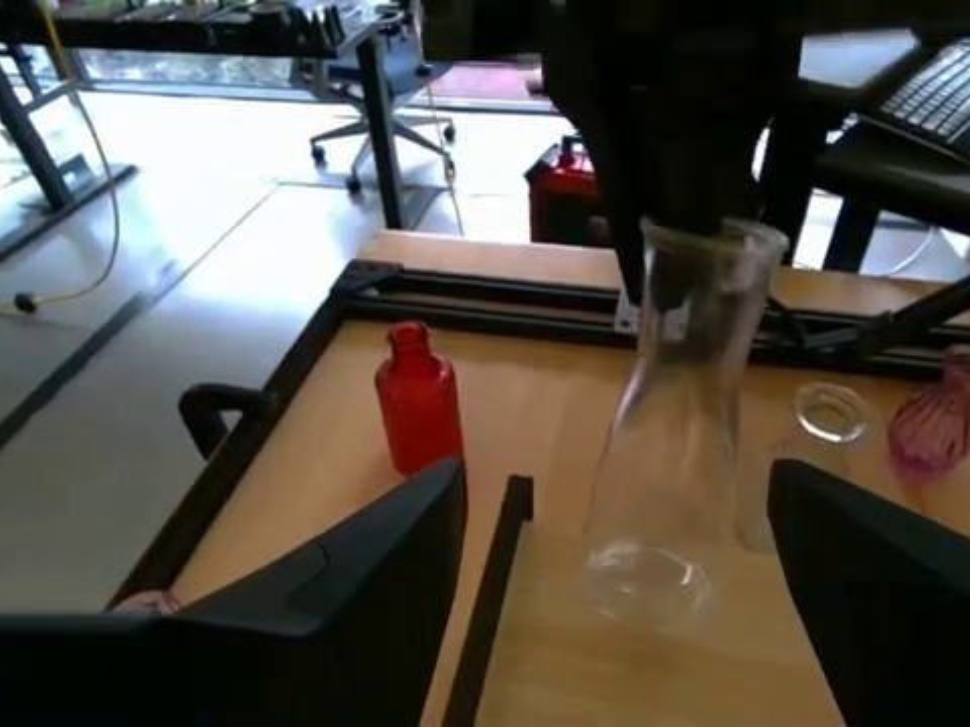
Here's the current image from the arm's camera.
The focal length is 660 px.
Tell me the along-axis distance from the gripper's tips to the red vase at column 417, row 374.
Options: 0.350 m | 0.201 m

0.350 m

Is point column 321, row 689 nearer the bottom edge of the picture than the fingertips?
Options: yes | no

yes

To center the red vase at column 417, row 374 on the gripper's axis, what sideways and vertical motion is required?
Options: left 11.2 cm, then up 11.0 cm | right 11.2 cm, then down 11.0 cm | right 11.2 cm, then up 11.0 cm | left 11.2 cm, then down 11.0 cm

left 11.2 cm, then down 11.0 cm

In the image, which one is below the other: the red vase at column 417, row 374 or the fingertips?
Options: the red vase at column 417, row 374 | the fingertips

the fingertips

